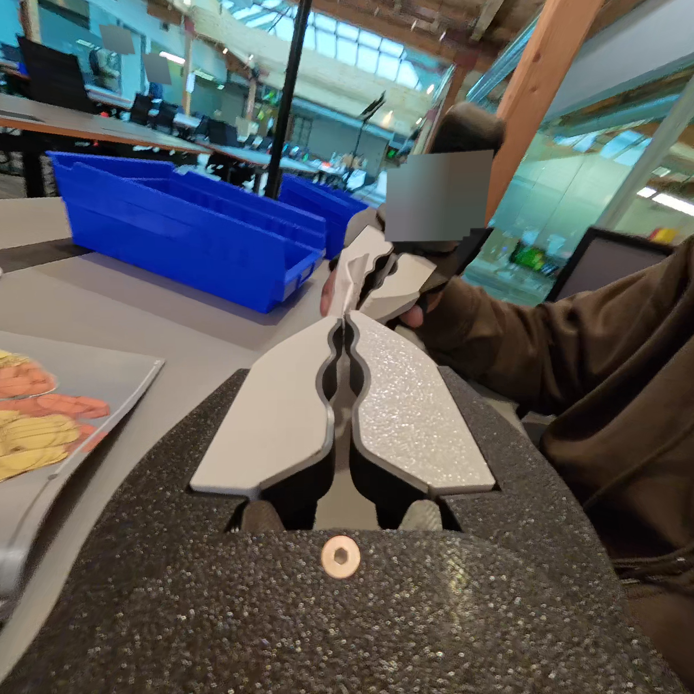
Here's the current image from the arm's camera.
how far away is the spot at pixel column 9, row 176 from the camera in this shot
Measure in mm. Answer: 2856 millimetres.
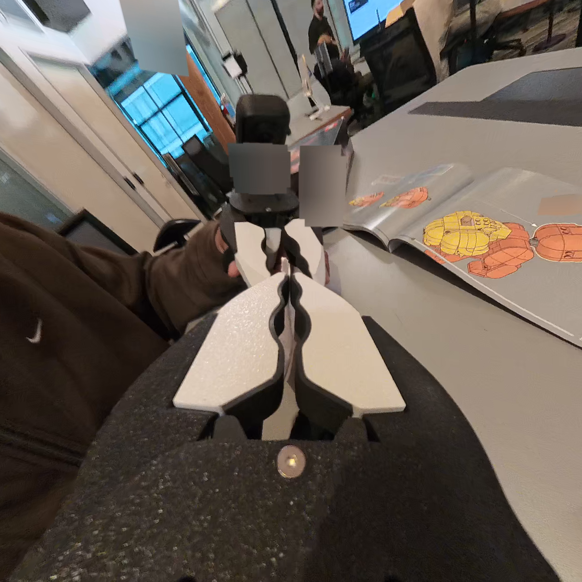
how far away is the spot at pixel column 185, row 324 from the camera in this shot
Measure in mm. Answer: 396 millimetres.
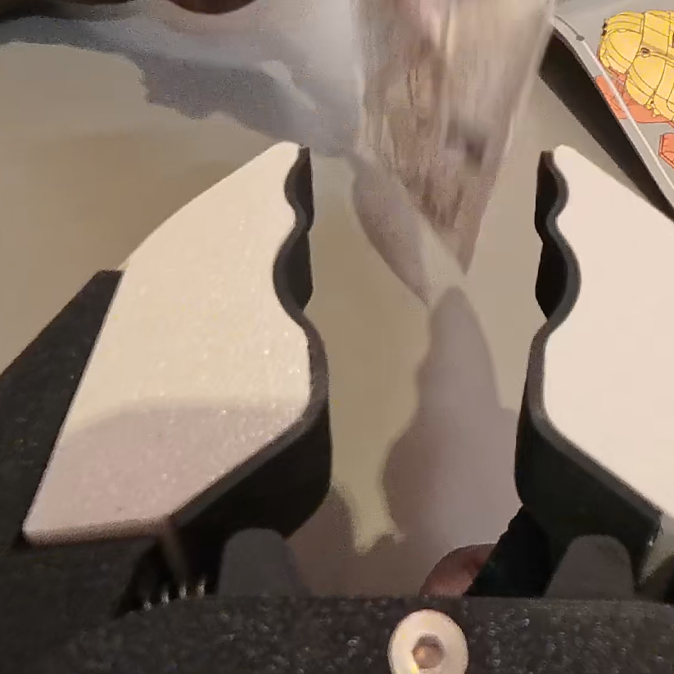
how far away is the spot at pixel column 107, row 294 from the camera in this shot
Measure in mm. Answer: 94 millimetres.
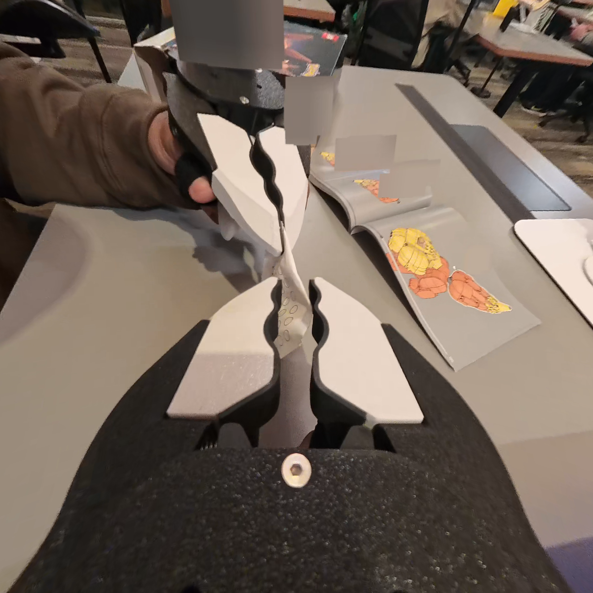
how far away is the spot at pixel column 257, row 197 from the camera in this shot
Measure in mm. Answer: 138 millimetres.
